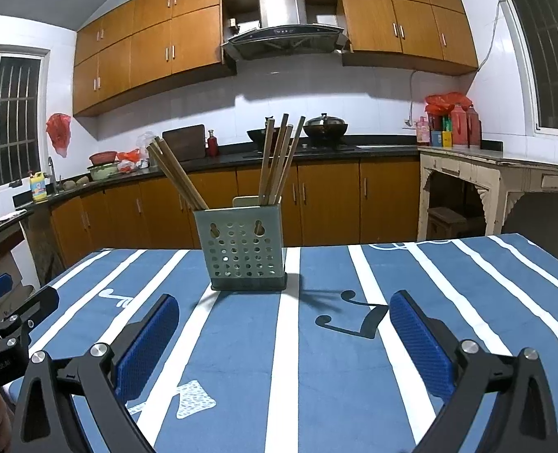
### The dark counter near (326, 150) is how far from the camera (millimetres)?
1578 mm

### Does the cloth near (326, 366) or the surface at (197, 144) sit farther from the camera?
The surface at (197, 144)

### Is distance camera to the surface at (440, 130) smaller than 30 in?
Nope

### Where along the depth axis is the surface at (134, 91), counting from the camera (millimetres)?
1719 mm

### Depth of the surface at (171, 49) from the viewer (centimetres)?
148.5 cm

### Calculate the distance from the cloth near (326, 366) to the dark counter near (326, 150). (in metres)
1.501 m

